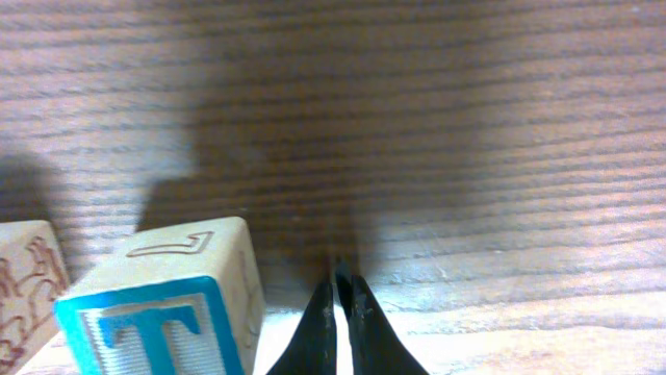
[request] Depth reading at the spot at pixel (x=251, y=32)?
[reply] 7.8 cm from the camera.
[request] Tell me if the spot at pixel (x=137, y=190) is beyond 12 cm from the camera. Return a boolean.
[reply] false
[request] Quick check: how far is the spot at pixel (x=578, y=31) from the spot at pixel (x=137, y=190)?
[reply] Best guess: 11.7 cm.
[request] camera to the spot at pixel (x=578, y=31) distance pls
[reply] Its depth is about 8.3 cm.
